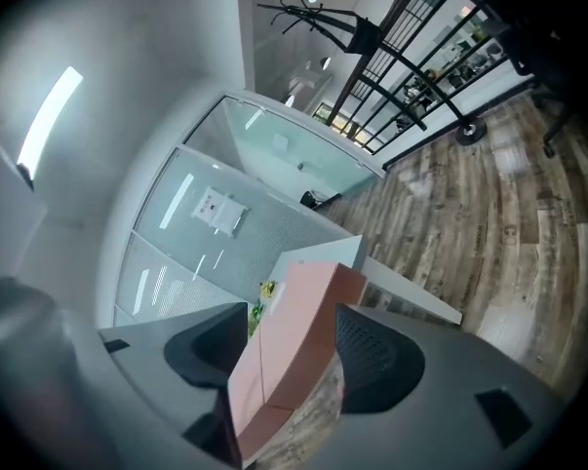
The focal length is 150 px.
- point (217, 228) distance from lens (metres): 1.36
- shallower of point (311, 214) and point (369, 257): point (369, 257)
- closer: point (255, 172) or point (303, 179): point (303, 179)
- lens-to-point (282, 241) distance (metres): 1.49
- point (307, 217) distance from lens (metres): 1.54
